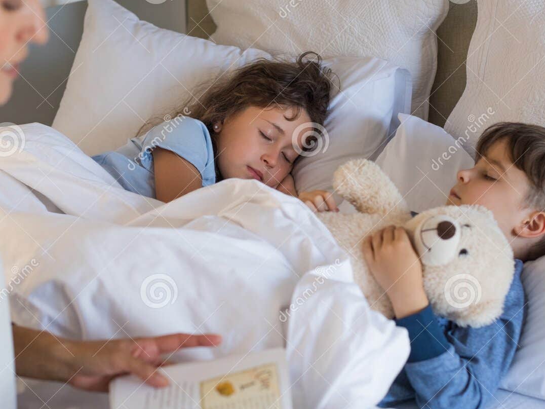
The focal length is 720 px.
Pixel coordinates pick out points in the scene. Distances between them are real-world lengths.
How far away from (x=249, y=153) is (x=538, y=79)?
52 cm

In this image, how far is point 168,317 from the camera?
0.82m

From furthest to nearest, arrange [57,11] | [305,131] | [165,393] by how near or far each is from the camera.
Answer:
1. [57,11]
2. [305,131]
3. [165,393]

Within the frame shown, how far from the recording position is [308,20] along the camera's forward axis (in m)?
1.54

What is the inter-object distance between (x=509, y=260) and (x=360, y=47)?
675mm

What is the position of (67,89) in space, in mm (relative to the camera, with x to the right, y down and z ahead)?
(-457, -256, 1581)

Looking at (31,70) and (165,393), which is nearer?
(165,393)

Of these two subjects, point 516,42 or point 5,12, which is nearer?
point 5,12

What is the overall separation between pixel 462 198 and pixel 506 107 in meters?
0.25

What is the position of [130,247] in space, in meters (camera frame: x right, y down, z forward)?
(-0.17, 0.05, 0.83)

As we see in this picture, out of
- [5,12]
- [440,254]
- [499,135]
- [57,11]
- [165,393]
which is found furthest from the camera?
[57,11]

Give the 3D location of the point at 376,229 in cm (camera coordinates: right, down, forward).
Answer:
(15, 4, 103)

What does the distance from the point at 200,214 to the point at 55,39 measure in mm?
984

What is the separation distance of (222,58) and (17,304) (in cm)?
85

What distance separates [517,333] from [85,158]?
715 mm

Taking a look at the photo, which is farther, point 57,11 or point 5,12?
point 57,11

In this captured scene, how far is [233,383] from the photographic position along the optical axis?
0.70 m

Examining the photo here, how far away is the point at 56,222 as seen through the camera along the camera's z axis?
2.94ft

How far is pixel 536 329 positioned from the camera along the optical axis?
101 centimetres

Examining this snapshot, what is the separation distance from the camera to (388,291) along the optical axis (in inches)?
37.3

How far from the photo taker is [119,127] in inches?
59.5

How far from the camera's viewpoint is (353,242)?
1.01m

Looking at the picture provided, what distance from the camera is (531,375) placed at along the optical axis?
990mm
